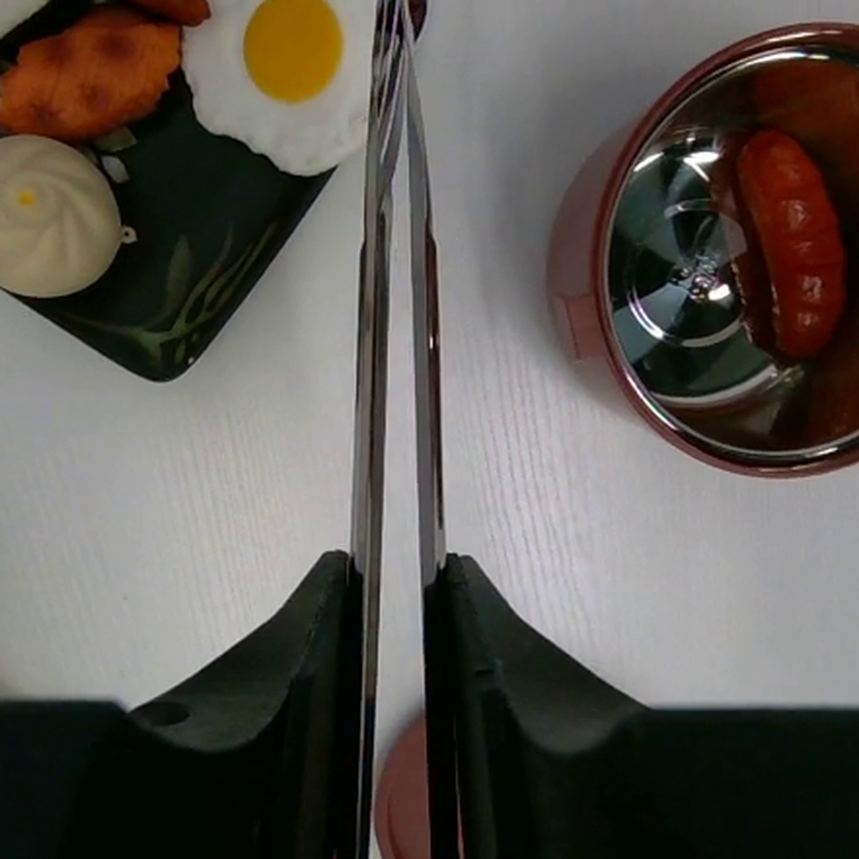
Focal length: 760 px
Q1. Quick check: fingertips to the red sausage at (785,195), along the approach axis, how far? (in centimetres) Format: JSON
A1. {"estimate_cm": 20.3}

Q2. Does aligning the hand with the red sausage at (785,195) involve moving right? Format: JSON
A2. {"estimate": true}

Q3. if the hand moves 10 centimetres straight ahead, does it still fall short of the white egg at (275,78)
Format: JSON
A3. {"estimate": true}

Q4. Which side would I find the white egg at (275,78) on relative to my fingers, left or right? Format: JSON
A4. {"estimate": "left"}

